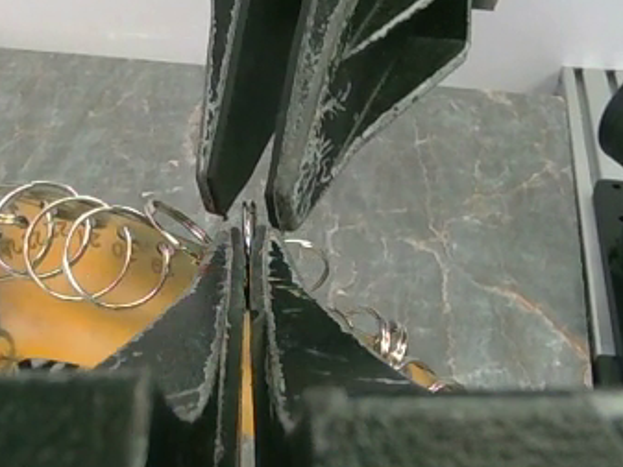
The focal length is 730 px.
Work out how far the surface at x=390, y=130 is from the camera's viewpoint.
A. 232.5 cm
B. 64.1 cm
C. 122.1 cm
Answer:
B
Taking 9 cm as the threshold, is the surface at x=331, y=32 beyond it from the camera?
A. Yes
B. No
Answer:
A
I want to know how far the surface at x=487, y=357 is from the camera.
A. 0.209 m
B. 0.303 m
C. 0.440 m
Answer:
C
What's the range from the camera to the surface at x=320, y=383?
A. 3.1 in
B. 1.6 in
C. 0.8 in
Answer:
A
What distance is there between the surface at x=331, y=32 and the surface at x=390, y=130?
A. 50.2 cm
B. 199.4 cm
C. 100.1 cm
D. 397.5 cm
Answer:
A
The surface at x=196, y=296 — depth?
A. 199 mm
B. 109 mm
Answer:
B
